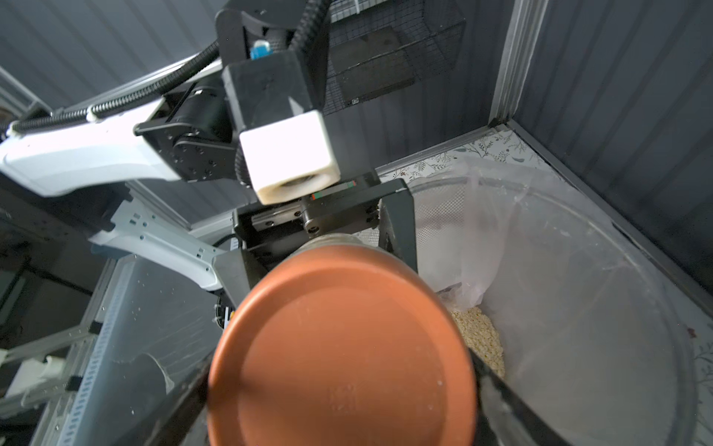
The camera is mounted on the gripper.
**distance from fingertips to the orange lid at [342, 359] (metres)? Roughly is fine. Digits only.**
0.03

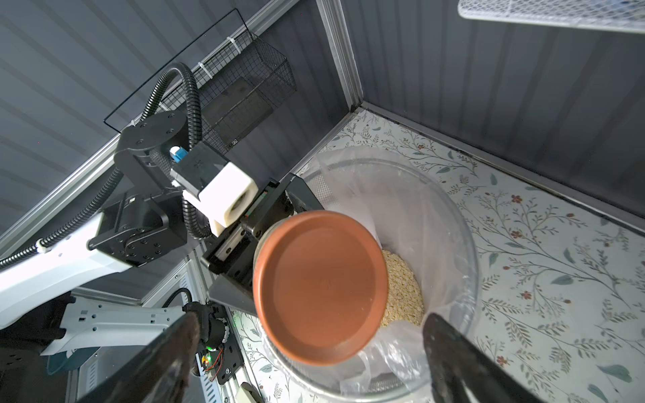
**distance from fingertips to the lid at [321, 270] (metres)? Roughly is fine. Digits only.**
0.04

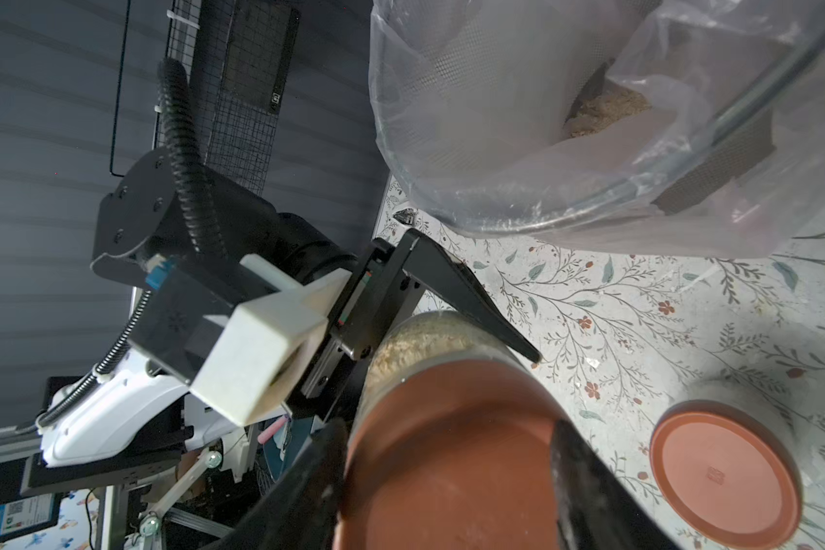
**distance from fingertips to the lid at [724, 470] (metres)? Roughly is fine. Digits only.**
0.24

